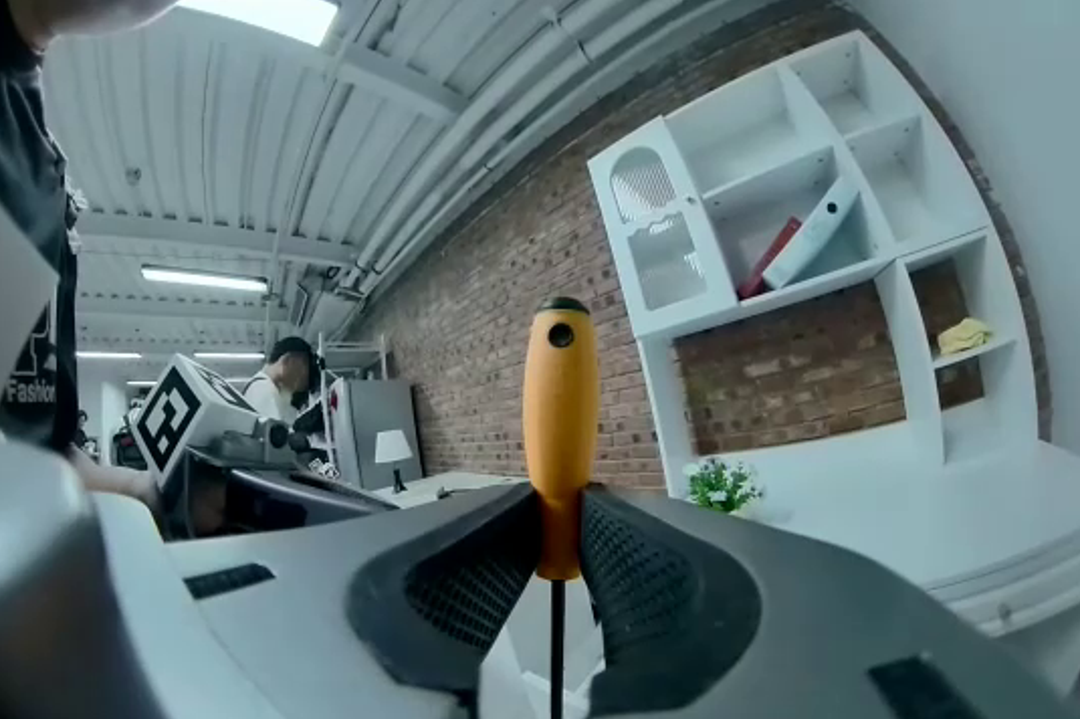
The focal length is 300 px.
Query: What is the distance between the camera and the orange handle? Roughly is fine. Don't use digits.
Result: eleven centimetres
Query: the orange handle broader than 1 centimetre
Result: yep
